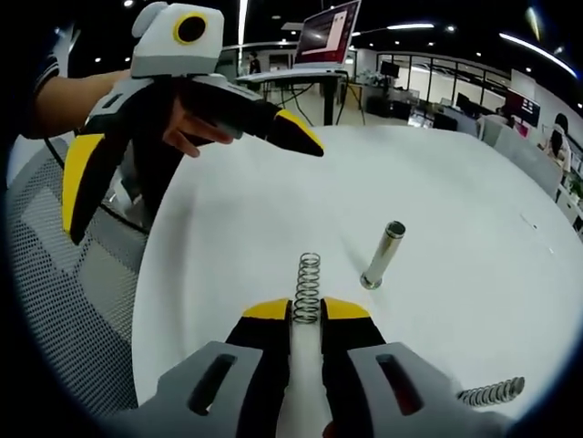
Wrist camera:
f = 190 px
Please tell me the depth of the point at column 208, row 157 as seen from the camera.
329 millimetres
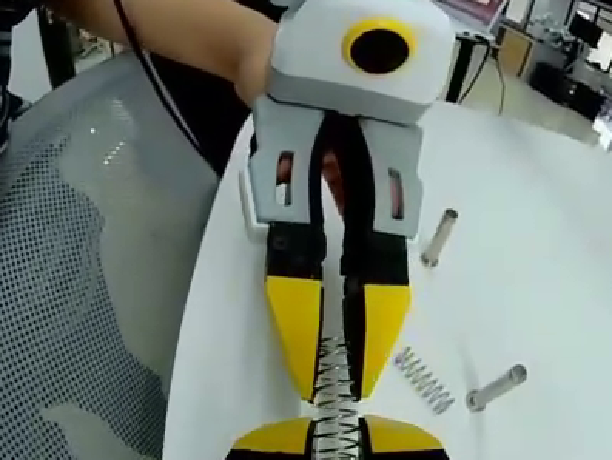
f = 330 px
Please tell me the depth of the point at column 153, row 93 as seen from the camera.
264 millimetres
